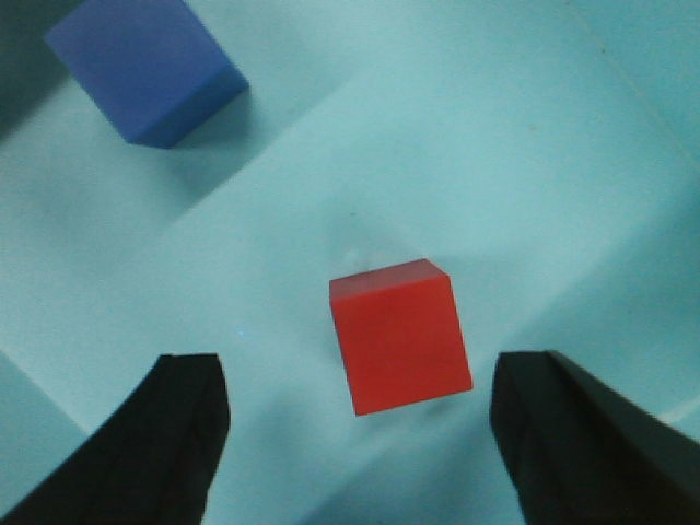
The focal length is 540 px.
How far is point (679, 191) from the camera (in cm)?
19.5
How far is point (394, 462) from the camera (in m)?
0.197
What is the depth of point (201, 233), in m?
0.185
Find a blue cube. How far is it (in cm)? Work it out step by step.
Pixel: (148, 66)
Opposite edges: (94, 100), (199, 18)
Apparent size = √((199 - 94)² + (100 - 18)²) = 133 px
Real size ≈ 3.6 cm
Depth = focal length · real size / apparent size = 540 · 3.6 / 133 = 14.6 cm
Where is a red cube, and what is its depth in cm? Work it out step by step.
Pixel: (398, 333)
Opposite edges: (384, 268), (415, 401)
Apparent size = √((415 - 384)² + (401 - 268)²) = 137 px
Real size ≈ 4.4 cm
Depth = focal length · real size / apparent size = 540 · 4.4 / 137 = 17.3 cm
